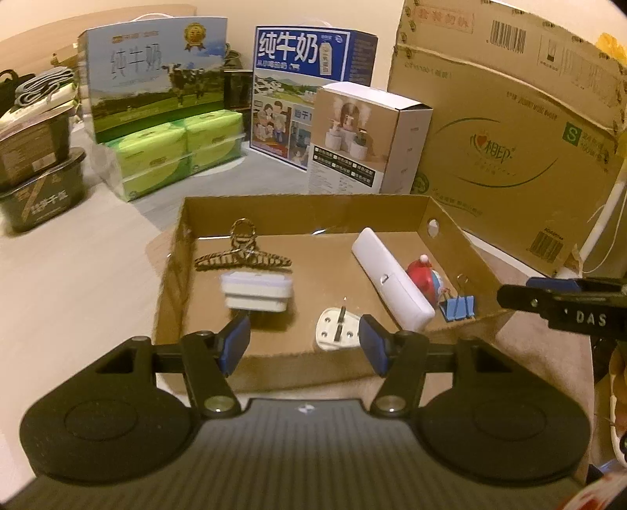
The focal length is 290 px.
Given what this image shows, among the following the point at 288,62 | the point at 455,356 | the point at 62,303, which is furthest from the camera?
the point at 288,62

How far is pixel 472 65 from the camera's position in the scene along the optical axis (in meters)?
0.317

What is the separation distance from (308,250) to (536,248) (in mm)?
382

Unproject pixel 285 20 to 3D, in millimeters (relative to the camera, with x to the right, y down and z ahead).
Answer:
(-92, -1021, 1019)

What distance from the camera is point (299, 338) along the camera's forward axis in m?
0.268

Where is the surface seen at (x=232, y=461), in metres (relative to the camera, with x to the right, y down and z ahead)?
(-0.014, 0.039, 0.042)

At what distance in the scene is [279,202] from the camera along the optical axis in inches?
13.77

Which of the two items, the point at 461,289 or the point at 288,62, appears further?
the point at 288,62

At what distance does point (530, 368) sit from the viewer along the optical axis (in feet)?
0.810

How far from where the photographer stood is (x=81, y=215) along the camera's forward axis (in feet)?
1.231

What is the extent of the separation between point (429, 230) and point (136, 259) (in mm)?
397

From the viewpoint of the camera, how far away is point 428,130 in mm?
416

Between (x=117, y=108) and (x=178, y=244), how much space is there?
0.304 meters

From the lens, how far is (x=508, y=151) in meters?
0.345

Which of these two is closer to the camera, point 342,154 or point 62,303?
point 62,303

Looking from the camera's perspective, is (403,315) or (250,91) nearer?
(403,315)

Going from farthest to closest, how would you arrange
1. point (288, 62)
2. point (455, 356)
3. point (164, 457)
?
point (288, 62) > point (455, 356) > point (164, 457)

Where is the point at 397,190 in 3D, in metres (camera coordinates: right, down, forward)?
(0.141, -0.089, 0.426)

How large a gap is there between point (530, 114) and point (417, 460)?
45.8cm

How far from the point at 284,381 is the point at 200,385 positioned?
160 millimetres

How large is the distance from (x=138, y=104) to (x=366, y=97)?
1.206 ft

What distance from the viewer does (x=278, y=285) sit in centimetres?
24.2

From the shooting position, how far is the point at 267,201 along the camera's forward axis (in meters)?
0.345
